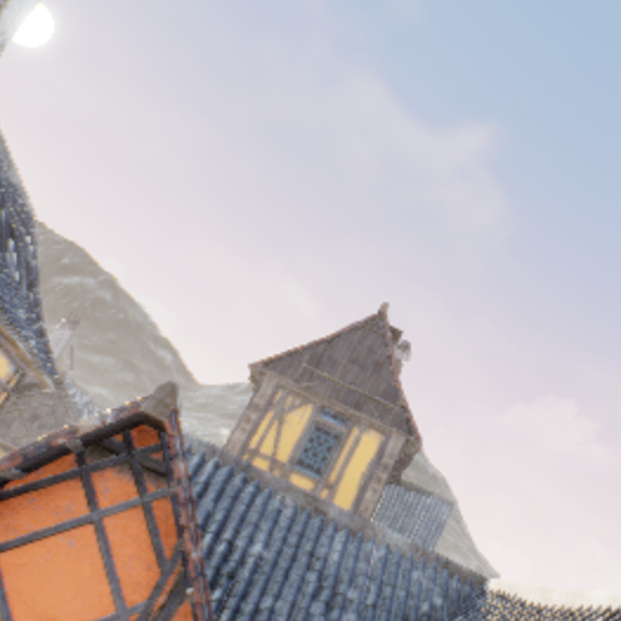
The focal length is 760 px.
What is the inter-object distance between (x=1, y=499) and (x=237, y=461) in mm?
3322

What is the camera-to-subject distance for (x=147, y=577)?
7184 millimetres

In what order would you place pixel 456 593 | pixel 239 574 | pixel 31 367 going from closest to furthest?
pixel 239 574 → pixel 456 593 → pixel 31 367

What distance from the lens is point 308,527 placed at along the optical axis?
9.77 m

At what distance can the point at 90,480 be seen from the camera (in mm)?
7311

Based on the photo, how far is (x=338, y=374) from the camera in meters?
21.0

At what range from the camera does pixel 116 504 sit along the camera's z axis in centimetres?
730

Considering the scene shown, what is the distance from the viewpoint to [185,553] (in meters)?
7.23

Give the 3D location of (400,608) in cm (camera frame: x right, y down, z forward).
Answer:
(117, 365, 920)

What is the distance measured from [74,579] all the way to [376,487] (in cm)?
1343

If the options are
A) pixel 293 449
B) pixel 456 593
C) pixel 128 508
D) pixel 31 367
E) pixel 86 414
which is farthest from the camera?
pixel 86 414

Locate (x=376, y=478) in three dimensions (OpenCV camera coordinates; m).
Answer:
(1.90, 4.42, 19.86)

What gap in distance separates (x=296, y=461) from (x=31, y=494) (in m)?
13.2

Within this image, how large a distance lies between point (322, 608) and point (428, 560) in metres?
1.83

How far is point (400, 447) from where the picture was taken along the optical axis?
20.1 meters

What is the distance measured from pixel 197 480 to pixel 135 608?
104 inches

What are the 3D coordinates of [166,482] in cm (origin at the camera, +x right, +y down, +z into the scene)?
(-122, 160, 743)

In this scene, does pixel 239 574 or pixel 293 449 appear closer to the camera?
pixel 239 574

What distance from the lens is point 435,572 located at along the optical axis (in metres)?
9.85

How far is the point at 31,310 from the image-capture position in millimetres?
16208

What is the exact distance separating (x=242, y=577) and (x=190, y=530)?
250cm

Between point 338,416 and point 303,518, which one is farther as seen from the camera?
point 338,416

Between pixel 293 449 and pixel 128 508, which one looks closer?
pixel 128 508
